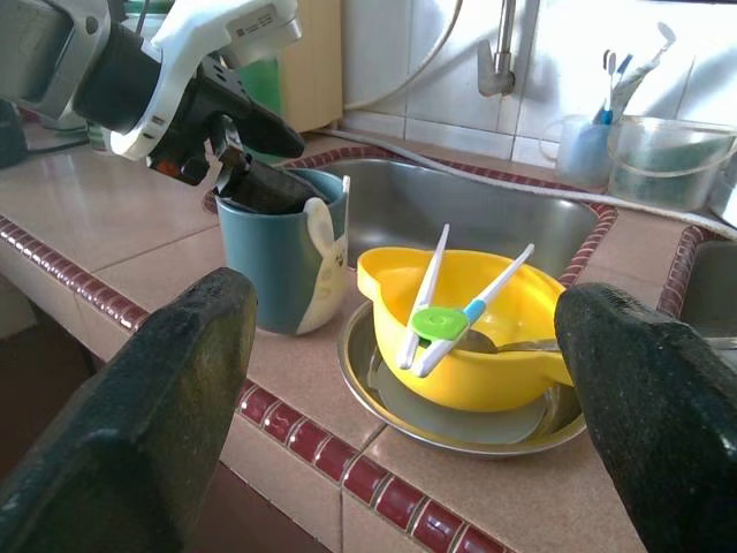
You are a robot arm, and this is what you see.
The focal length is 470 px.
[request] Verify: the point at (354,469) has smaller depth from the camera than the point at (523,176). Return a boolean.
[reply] true
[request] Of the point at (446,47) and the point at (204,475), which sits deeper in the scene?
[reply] the point at (446,47)
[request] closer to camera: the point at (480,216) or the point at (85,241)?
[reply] the point at (85,241)
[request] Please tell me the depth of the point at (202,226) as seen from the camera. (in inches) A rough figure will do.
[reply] 19 in
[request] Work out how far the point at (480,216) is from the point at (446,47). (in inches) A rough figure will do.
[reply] 10 in
